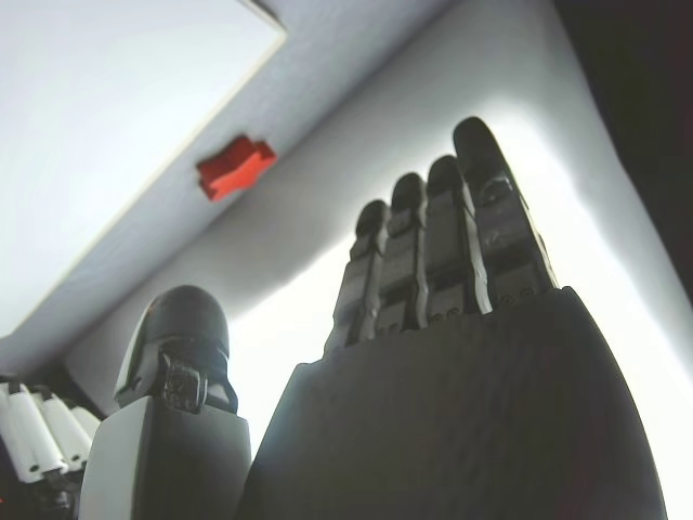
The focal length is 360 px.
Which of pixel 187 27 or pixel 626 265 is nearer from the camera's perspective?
pixel 187 27

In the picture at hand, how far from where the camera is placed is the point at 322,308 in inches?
15.63

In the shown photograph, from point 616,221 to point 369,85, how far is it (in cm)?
26.0

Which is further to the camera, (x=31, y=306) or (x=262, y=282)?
(x=262, y=282)

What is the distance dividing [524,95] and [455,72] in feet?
0.20

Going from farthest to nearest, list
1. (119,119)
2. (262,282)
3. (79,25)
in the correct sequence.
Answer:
(262,282)
(119,119)
(79,25)

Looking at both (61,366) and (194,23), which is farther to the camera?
(61,366)

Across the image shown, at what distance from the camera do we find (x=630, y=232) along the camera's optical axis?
13.17 inches

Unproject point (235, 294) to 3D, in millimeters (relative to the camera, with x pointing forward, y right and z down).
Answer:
(416, -157, 20)

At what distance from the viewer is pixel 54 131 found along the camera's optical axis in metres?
0.13

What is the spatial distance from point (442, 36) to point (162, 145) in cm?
24.0

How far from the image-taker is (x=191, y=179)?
26.0 centimetres

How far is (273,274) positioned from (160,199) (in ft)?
0.52

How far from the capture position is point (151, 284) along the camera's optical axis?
17.20 inches

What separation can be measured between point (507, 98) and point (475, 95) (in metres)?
0.03

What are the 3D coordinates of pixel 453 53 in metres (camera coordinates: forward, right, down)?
(0.298, 0.069, -0.187)

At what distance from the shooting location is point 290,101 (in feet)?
0.83

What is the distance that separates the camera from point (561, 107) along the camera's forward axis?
0.30 m

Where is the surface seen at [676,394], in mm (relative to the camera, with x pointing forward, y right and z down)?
(383, 334, 129)

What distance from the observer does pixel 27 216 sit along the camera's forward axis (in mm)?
164

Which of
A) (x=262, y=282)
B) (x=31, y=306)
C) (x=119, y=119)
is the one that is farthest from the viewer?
(x=262, y=282)

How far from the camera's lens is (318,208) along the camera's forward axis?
1.193 ft

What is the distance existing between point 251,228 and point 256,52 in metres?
0.24
